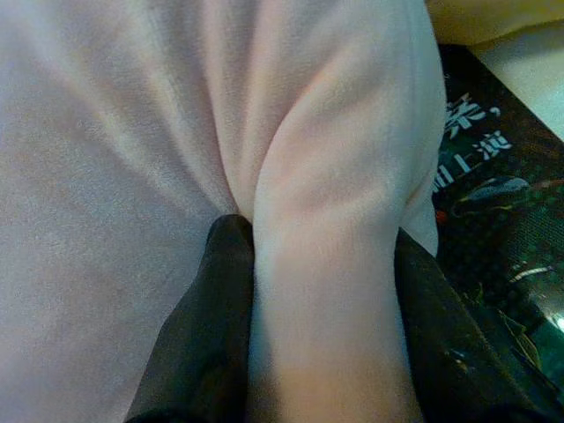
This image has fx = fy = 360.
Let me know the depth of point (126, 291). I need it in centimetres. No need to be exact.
9 centimetres.
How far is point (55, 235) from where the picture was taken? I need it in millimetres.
83 millimetres.
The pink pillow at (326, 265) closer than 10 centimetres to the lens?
Yep.
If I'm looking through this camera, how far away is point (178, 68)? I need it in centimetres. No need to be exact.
8 centimetres.
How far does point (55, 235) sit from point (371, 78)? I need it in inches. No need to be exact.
3 inches.
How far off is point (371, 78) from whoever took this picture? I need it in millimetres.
67 millimetres.
